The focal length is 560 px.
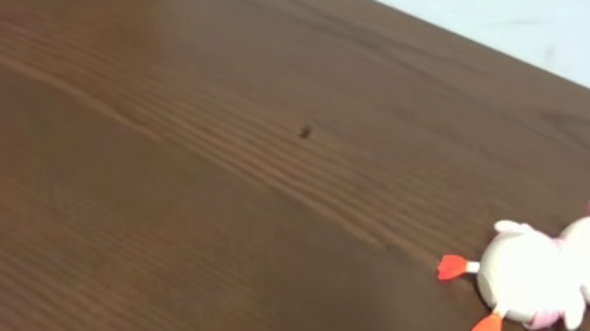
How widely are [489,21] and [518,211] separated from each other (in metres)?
0.280

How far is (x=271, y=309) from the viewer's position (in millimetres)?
288

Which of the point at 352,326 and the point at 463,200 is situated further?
the point at 463,200

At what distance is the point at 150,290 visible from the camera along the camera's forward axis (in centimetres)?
29.0

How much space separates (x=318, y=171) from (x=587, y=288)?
186mm

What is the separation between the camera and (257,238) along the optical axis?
1.070 ft

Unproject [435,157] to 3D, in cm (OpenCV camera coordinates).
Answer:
(10.6, -0.6, 41.2)

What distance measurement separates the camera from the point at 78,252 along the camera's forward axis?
11.97 inches

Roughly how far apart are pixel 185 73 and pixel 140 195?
0.143 meters

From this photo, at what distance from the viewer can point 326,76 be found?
48.5 centimetres

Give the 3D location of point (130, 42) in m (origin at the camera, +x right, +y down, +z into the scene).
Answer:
(-0.127, -0.097, 0.480)

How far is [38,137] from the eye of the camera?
1.221 feet

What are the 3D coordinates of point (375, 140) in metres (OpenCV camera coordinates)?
(0.061, -0.019, 0.420)

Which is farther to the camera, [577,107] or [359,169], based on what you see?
[577,107]

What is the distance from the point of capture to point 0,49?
1.458ft

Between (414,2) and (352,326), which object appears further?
(414,2)

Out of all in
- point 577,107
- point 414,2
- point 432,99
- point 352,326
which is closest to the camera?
point 352,326

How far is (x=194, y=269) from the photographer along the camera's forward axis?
11.92 inches

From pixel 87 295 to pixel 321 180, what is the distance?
0.157 m

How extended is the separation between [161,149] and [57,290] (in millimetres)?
121

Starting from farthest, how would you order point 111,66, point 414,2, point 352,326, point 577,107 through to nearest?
point 414,2
point 577,107
point 111,66
point 352,326

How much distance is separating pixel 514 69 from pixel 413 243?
1.014 ft

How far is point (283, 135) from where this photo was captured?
0.410 m
